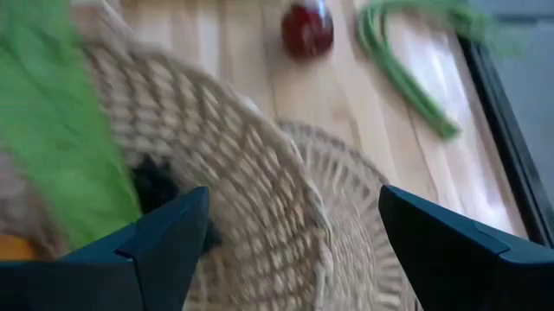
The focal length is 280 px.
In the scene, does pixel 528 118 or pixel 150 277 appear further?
pixel 528 118

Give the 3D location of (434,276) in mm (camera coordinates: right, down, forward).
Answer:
(44, 33, 78)

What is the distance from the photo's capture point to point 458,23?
50.2 cm

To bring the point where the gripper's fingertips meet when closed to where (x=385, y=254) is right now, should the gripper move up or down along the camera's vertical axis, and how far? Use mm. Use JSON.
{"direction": "down", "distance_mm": 113}

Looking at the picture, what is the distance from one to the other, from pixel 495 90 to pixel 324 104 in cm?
31.1

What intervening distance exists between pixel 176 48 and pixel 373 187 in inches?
13.39

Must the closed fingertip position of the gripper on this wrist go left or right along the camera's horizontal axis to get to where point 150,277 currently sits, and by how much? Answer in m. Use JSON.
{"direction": "left", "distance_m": 0.040}

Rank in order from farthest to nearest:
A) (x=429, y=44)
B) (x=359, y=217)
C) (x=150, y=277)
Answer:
(x=429, y=44) > (x=359, y=217) > (x=150, y=277)

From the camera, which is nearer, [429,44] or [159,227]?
[159,227]

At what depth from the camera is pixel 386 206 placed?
104mm

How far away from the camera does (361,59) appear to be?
1.461ft

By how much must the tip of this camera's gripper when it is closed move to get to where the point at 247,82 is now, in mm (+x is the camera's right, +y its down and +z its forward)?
(-53, -124, 293)

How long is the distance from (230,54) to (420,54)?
1.033 feet

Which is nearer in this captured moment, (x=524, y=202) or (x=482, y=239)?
(x=482, y=239)

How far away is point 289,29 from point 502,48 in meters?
0.40

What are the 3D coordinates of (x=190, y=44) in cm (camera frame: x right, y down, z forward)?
(-12.4, -16.1, 40.6)

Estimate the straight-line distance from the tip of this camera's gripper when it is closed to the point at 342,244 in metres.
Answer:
0.29

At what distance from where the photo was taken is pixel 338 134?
1.324ft

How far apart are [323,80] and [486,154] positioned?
28.1cm

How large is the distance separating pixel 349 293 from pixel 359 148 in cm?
19.4

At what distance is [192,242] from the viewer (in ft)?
0.29

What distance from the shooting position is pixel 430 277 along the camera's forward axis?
8.0cm

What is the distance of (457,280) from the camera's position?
69mm

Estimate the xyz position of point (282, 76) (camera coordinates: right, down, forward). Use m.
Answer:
(0.008, -0.117, 0.414)

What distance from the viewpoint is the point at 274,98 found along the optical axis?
0.40 meters

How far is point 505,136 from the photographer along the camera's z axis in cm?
45.2

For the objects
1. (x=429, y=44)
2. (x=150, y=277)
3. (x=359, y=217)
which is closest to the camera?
(x=150, y=277)
